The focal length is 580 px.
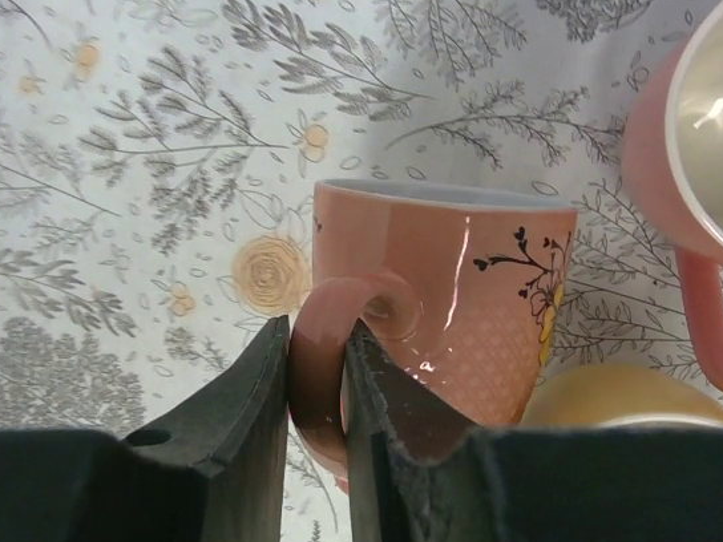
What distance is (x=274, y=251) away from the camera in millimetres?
281

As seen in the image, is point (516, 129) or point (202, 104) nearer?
point (516, 129)

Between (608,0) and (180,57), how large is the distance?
7.81 inches

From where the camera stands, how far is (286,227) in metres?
0.28

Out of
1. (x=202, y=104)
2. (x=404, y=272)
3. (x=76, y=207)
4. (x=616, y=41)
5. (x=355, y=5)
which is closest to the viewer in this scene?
(x=404, y=272)

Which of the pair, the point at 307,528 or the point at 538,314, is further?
the point at 307,528

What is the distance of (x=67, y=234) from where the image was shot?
30.8 centimetres

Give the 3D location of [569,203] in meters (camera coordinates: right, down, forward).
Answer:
(0.088, -0.029, 0.251)

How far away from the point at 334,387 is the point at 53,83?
272 mm

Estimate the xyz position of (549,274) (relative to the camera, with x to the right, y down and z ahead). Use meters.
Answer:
(0.050, 0.001, 0.159)

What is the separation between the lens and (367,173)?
0.880 feet

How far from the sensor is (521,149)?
0.829 ft

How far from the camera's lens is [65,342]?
1.028 ft

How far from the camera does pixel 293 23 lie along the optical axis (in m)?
0.27

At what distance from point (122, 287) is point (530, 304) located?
22.6 centimetres

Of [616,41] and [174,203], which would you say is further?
[174,203]

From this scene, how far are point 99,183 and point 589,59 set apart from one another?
0.25 meters

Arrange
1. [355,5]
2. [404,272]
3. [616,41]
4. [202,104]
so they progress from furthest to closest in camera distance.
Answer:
[202,104] → [355,5] → [616,41] → [404,272]

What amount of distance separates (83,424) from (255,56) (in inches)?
8.78

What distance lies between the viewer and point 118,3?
0.29 m

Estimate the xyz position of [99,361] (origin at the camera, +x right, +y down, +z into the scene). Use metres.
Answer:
(-0.146, 0.051, 0.310)

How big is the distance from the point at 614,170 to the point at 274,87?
157 millimetres

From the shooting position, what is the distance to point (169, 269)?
11.61 inches
